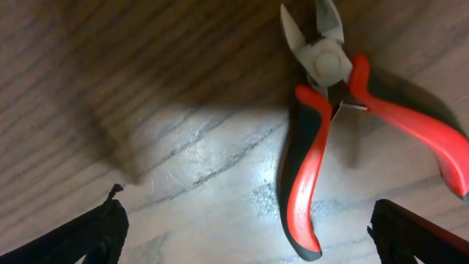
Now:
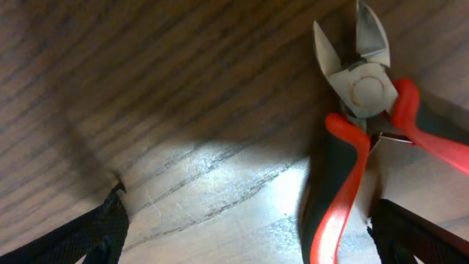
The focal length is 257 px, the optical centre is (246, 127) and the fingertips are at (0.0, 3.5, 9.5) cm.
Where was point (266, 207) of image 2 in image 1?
[248, 174]
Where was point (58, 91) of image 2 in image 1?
[65, 66]
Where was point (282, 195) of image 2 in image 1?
[262, 162]
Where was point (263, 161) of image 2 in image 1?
[244, 131]
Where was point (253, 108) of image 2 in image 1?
[234, 81]
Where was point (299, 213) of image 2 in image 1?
[277, 179]
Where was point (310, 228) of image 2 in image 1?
[285, 194]
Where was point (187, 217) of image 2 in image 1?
[177, 186]
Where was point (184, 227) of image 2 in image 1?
[174, 195]
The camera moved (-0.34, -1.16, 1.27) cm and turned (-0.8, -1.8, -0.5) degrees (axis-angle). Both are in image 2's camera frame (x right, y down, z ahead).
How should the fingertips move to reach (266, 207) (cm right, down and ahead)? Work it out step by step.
Match in image 1: (248, 174)
Lens distortion: small
With the camera's turn undone = (248, 174) rotated by (0.8, 1.8, 0.5) degrees = (256, 170)
Shift in y = 170 - 207 = -37 px
Pixels from centre = 170 - 127 = 43 px
Depth = (focal length * move down - pixels from centre * move ahead) / shift = (257 * (-1.16) - 43 * 1.27) / (-37) = (-298.12 - 54.61) / (-37) = -352.73 / (-37) = 9.5 cm
Right of the camera = (x - centre x) * depth / focal length = (266 - 246) * 9.5 / 257 = 0.7 cm
Down from the camera = (y - centre y) * depth / focal length = (207 - 127) * 9.5 / 257 = 3.0 cm
Offset = (right, down, depth) - fingertips = (0.7, 3.0, 9.5) - (0.0, 3.5, 9.5) = (0.7, -0.5, 0.0) cm
Between the fingers? yes
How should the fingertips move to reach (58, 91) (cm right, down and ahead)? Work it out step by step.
Match in image 1: (65, 66)
Lens distortion: small
With the camera's turn undone = (65, 66) rotated by (0.8, 1.8, 0.5) degrees = (77, 62)
Shift in y = 62 - 91 = -29 px
Pixels from centre = 62 - 127 = -65 px
Depth = (focal length * move down - pixels from centre * move ahead) / shift = (257 * (-1.16) - (-65) * 1.27) / (-29) = (-298.12 - (-82.55)) / (-29) = -215.57 / (-29) = 7.4 cm
Right of the camera = (x - centre x) * depth / focal length = (58 - 246) * 7.4 / 257 = -5.4 cm
Down from the camera = (y - centre y) * depth / focal length = (91 - 127) * 7.4 / 257 = -1.0 cm
Offset = (right, down, depth) - fingertips = (-5.4, -1.0, 7.4) - (0.0, 3.5, 9.5) = (-5.4, -4.5, -2.1) cm
Between the fingers? no
